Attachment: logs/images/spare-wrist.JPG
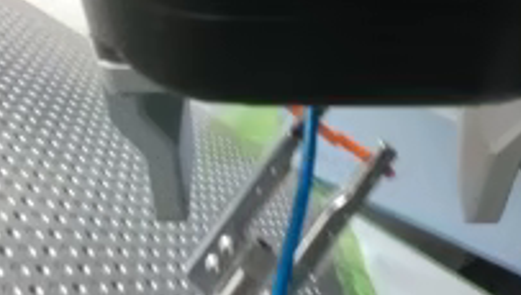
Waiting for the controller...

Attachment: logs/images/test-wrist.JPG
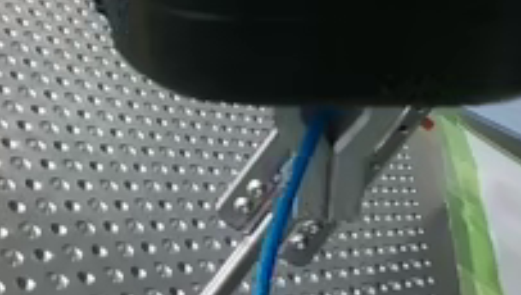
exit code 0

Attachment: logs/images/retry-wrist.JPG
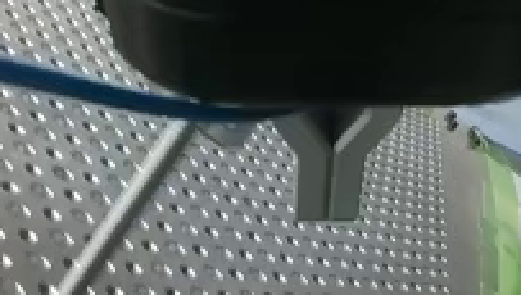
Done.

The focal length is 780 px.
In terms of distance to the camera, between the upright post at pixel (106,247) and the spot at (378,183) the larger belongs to the spot at (378,183).
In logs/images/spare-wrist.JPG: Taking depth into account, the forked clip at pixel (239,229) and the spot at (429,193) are 85.7 centimetres apart.
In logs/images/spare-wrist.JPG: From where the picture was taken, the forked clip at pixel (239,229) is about 22.0 centimetres away.
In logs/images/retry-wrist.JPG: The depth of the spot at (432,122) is 78.2 centimetres.
